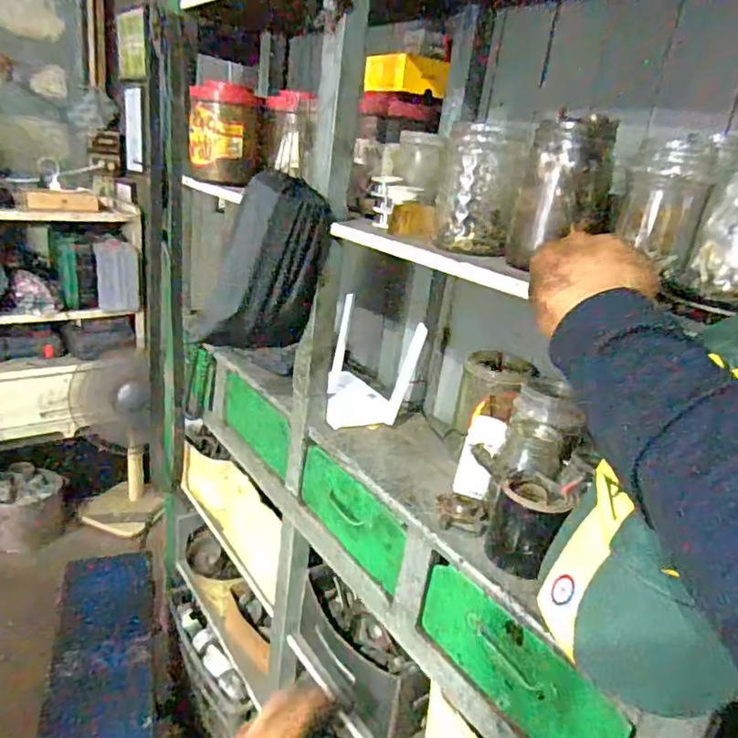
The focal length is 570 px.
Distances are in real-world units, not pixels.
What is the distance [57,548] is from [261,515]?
115.7 cm

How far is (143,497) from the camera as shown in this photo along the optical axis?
2.072 m

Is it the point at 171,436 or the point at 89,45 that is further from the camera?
the point at 89,45

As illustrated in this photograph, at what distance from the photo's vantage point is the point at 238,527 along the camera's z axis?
1.143 m

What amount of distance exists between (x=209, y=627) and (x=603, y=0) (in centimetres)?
135.5

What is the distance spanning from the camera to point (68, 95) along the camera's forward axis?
6.219 feet

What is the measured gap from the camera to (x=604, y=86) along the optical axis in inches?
27.63

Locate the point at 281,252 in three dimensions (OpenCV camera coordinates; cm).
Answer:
(-11.3, -15.1, 73.9)

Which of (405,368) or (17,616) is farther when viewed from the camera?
(17,616)

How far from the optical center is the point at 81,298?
1.934m

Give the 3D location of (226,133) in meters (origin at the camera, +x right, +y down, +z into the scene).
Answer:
(-0.257, -0.425, 1.027)

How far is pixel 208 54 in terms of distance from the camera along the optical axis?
1.110 metres

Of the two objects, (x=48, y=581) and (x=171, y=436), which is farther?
(x=48, y=581)

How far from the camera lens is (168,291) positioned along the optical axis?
1198 mm

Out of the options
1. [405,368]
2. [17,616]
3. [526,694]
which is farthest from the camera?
[17,616]

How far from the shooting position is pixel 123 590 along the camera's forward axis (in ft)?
4.337

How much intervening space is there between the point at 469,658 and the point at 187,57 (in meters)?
1.135

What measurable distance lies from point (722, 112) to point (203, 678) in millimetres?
1333

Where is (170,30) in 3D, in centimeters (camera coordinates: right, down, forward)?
(-36.9, -62.8, 105.4)

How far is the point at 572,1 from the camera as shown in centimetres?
69.8

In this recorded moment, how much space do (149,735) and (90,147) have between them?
181.1 centimetres

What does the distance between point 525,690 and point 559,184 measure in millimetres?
516

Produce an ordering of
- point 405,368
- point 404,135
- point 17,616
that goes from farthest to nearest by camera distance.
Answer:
point 17,616
point 405,368
point 404,135
